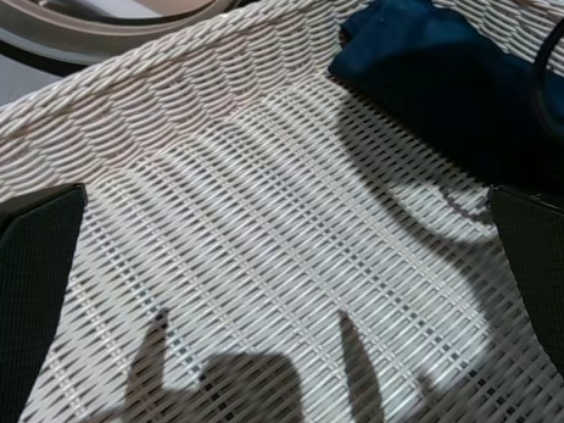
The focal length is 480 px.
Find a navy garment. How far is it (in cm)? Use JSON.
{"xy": [412, 56], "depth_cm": 33.1}
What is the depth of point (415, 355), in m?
0.243
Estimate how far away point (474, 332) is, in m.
0.251
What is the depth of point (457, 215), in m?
0.292
